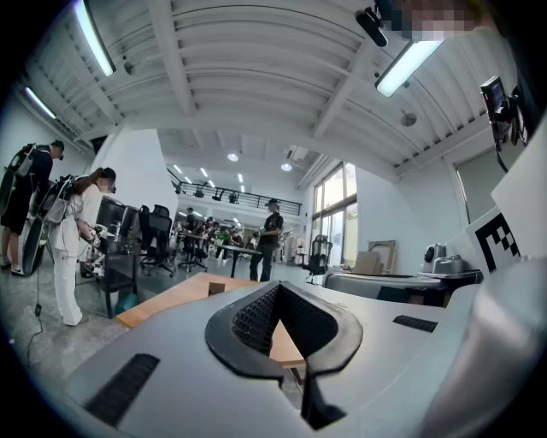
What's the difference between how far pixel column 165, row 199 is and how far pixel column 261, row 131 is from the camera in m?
2.06
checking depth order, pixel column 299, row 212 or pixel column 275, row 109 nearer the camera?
pixel column 275, row 109
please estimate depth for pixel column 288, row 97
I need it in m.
1.27
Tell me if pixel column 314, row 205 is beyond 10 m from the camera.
Nope
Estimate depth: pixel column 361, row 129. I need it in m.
1.45
